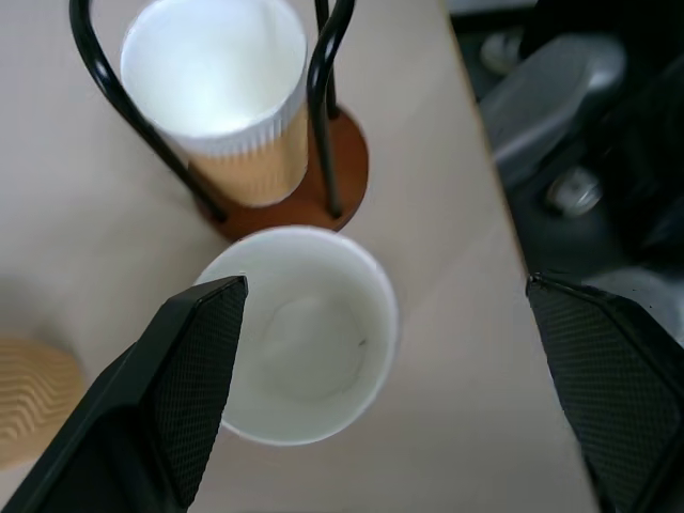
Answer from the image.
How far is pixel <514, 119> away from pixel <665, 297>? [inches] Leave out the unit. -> 7.4
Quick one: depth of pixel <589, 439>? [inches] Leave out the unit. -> 3.1
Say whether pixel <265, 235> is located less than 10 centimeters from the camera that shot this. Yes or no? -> no
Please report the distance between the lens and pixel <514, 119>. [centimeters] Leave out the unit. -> 37.5
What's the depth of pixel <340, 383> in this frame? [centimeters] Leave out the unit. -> 21.7
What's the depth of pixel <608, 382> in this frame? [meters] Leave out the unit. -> 0.073
